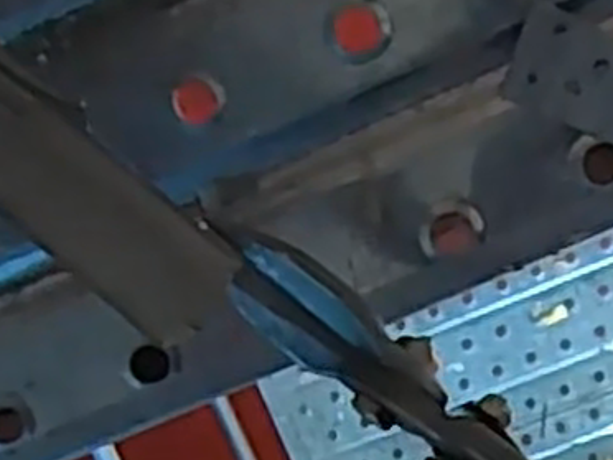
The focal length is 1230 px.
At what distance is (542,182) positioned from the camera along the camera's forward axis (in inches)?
14.38

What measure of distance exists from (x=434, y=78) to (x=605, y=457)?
4.574 feet

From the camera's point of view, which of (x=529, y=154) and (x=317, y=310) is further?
(x=529, y=154)

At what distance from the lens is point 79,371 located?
0.402 meters

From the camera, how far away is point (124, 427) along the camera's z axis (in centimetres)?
39.8

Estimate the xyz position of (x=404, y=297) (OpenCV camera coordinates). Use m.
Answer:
(0.031, 0.021, 0.381)

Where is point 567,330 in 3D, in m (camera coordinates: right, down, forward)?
(0.362, 0.139, 1.672)

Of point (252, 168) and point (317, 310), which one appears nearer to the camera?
point (317, 310)

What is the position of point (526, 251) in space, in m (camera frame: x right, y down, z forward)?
(0.067, 0.006, 0.369)

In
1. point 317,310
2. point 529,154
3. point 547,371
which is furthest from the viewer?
point 547,371

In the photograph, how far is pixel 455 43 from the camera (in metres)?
0.367

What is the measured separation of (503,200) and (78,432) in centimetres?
15.7

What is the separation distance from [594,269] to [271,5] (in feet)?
4.429

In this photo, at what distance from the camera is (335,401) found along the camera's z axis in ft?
5.701

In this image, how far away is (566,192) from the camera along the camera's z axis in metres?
0.364

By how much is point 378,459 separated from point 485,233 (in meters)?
1.417

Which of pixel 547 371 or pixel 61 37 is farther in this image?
pixel 547 371

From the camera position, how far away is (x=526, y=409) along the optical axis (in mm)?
1690

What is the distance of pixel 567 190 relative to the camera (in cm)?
36.4

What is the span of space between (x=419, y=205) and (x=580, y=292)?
1.338 m

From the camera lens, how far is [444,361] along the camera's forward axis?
1.681m

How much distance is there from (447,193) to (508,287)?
133.8 centimetres

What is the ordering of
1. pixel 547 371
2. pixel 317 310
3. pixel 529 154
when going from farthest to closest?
pixel 547 371 > pixel 529 154 > pixel 317 310
